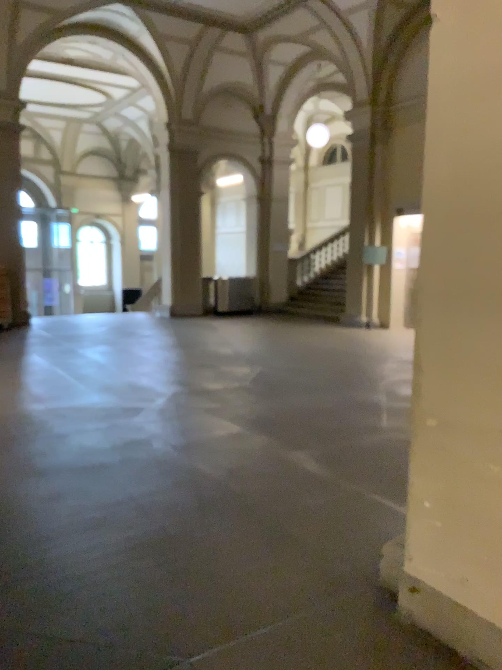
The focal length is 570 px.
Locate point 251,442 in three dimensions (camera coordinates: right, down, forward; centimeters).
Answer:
(-1, 91, 471)

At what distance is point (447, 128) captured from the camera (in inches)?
83.4

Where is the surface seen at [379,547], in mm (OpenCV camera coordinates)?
(681, 1145, 3033)

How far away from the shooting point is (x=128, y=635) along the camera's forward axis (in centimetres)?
233

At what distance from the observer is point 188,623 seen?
2.41 metres

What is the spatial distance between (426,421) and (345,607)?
0.94 metres

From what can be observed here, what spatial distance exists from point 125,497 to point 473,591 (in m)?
2.22

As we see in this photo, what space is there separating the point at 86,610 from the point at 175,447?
2095 mm

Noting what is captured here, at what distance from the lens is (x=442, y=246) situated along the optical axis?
7.15 ft

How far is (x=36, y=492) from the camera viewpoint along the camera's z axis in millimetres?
3703

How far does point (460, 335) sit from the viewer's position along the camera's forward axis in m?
2.12

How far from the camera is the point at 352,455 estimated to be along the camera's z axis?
4.43 meters

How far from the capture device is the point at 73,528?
3.21m

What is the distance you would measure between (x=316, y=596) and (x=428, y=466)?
0.85 meters

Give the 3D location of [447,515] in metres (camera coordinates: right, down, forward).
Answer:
(0.77, 0.72, 2.23)

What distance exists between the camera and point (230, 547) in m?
3.04

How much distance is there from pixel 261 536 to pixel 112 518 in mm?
897

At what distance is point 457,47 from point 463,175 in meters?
0.47
